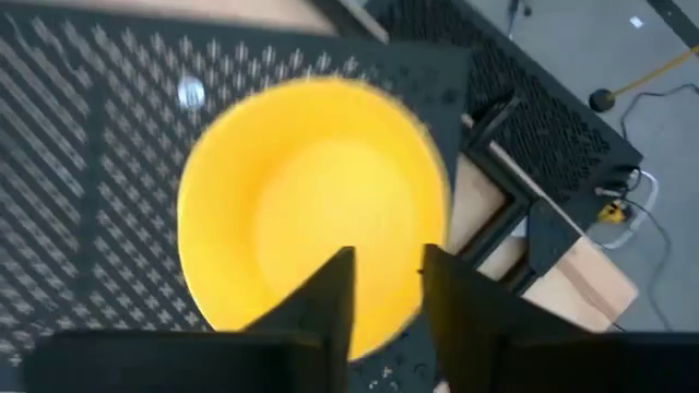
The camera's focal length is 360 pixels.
Q1. Please compute the straight-line distance between the surface at <358, 104> and the surface at <332, 304>. Answer in meters.
A1. It's about 0.111 metres.

Q2. Please compute the straight-line distance between the surface at <67, 81> and the surface at <132, 30>. Answer in meters.
A2. It's about 0.048 metres.

Q3. Please compute the straight-line distance between the surface at <291, 186> and the surface at <308, 74>. Answer in meters.
A3. It's about 0.080 metres.

Q4. Please tell me the depth of the surface at <332, 304> as seen from the camera. Answer in meters.
A4. 0.068 metres from the camera.

Q5. Do you think the surface at <67, 81> or the surface at <291, 186> is closer to the camera?
A5. Looks like the surface at <291, 186>.

Q6. From this vantage point, how far off is the surface at <601, 284>? Answer in meters.
A6. Looks like 0.394 metres.

